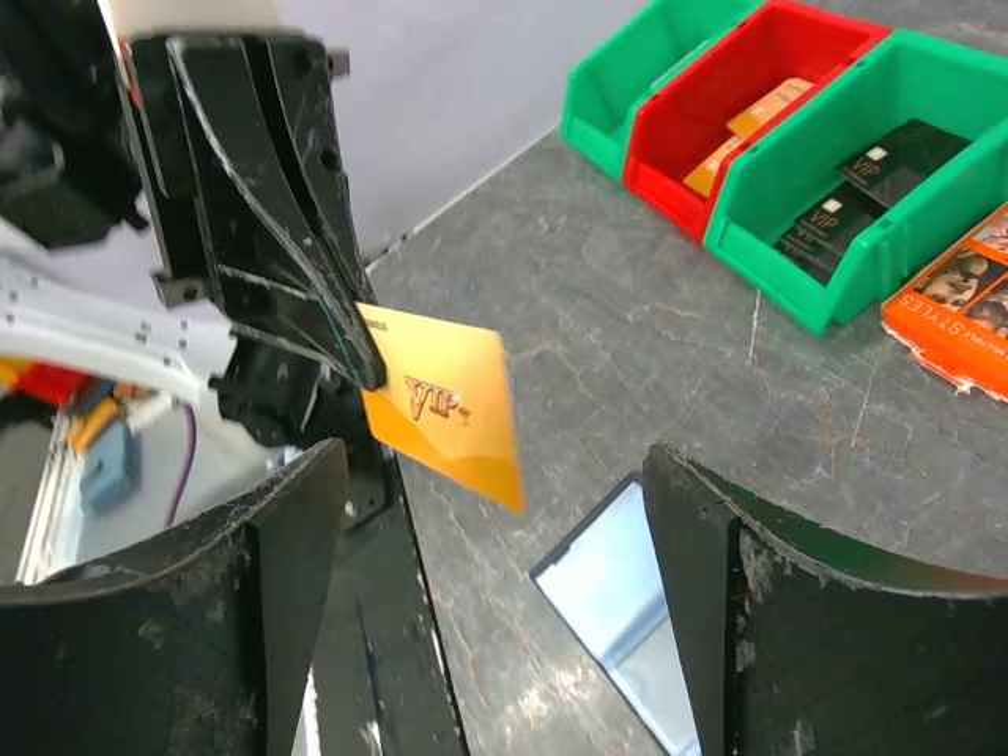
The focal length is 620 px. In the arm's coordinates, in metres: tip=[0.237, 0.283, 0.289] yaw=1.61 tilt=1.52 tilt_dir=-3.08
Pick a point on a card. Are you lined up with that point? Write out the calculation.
Card: at (898, 164)
Where the gripper would land if lowered vertically: (521, 478)
Error right in the image ≈ 0.192 m
Error up in the image ≈ 0.294 m
Image right, in the arm's axes = (cos(yaw), sin(yaw)) = (cos(1.61), sin(1.61)) = (-0.039, 0.999)
Image up, in the arm's axes = (-sin(yaw), cos(yaw)) = (-0.999, -0.039)
Move = error right × image right + error up × image up = 0.192 × (-0.039, 0.999) + 0.294 × (-0.999, -0.039) = (-0.301, 0.180) m
Target = tip + move = (0.237, 0.283) + (-0.301, 0.180) = (-0.064, 0.463) m
Distance to move = √((-0.301)² + 0.180²) = 0.351 m
Lined up (within 0.02 m)? 0.351 ≥ 0.02, so no
